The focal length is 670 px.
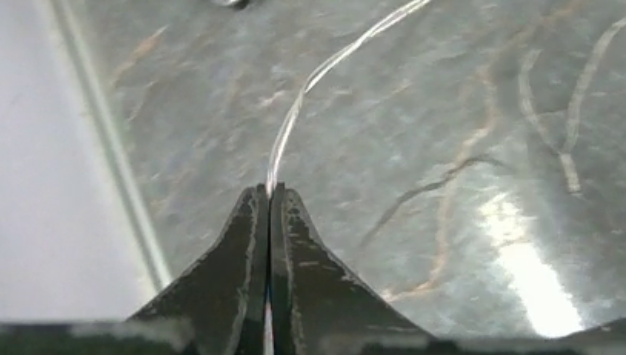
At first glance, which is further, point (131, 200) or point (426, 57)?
point (131, 200)

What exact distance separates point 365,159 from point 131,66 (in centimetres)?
22.0

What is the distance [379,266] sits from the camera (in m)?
0.464

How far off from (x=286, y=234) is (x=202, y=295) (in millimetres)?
28

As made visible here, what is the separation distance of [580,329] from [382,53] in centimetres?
21.5

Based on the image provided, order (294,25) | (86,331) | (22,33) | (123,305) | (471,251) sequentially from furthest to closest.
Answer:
(22,33)
(123,305)
(294,25)
(471,251)
(86,331)

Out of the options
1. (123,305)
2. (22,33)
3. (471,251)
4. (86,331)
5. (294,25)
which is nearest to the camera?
(86,331)

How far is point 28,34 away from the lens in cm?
59.7

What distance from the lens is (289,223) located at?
0.386 ft

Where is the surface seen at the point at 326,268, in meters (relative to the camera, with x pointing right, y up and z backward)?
(0.002, -0.013, -0.098)

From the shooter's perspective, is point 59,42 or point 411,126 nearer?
point 411,126

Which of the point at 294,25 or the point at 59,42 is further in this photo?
the point at 59,42

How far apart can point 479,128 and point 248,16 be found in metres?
0.194

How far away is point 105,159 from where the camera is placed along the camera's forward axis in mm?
568

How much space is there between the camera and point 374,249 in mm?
466

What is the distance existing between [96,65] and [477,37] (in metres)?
0.322

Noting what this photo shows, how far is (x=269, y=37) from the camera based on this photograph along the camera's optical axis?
49.7cm

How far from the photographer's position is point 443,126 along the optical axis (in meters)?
0.447

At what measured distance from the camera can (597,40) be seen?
1.345 ft

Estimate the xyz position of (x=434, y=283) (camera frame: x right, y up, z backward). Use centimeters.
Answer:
(7.9, -6.9, -45.0)

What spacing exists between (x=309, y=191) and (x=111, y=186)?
188 millimetres

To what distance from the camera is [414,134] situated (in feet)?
1.491

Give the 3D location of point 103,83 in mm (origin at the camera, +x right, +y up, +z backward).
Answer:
(-180, 81, -559)
